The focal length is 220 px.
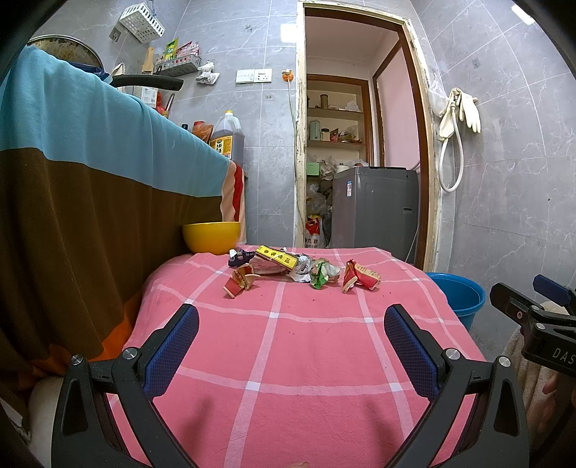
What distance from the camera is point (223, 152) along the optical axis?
724 millimetres

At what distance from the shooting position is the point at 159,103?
0.772 m

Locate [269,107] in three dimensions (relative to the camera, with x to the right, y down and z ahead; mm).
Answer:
(-87, -597, 840)

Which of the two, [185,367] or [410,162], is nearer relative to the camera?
[185,367]

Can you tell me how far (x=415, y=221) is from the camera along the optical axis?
131.4 centimetres

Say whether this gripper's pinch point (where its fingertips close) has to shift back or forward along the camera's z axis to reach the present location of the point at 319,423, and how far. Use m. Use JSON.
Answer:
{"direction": "back", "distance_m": 0.028}

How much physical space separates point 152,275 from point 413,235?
4.850 feet

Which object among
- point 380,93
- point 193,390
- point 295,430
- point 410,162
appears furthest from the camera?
point 380,93

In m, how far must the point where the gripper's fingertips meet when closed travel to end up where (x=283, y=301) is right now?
0.128

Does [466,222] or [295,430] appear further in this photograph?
[466,222]

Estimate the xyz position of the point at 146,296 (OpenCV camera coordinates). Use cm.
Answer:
(-18.5, 6.9, 23.7)

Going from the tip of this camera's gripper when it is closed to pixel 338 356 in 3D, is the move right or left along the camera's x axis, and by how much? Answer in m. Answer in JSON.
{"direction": "right", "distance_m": 0.042}

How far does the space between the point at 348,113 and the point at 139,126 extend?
91.23 inches

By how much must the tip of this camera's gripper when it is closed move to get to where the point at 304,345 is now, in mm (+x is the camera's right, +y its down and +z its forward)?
(13, 57, 53)

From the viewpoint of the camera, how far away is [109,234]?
0.183 m

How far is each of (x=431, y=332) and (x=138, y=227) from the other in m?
0.384

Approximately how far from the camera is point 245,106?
83.6 centimetres

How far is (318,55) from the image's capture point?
5.734 feet

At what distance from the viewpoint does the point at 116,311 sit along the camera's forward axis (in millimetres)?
181

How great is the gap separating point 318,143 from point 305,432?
2.271 metres

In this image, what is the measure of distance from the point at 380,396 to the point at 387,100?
2.221m

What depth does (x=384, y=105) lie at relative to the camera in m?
1.664

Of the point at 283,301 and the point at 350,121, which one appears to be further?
the point at 350,121

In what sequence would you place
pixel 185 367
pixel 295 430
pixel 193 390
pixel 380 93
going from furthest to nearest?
pixel 380 93 → pixel 185 367 → pixel 193 390 → pixel 295 430

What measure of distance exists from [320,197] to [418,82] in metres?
1.228

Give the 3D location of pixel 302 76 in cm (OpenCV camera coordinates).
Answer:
(6.2, -77.7, 81.6)

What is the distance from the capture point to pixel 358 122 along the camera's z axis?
2058 mm
